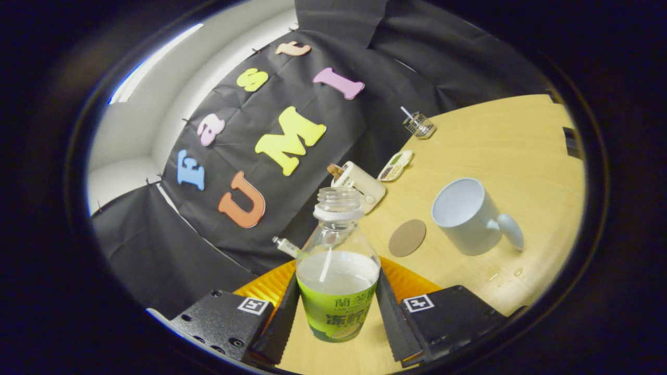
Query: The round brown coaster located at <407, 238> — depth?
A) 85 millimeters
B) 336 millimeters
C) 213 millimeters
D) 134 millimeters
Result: B
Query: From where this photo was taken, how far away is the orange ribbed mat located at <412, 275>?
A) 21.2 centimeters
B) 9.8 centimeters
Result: B
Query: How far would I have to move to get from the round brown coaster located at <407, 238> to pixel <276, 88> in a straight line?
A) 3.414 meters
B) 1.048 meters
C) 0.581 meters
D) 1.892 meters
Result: B
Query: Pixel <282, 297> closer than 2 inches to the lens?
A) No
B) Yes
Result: A
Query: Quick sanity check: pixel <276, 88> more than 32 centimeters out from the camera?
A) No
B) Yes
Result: B
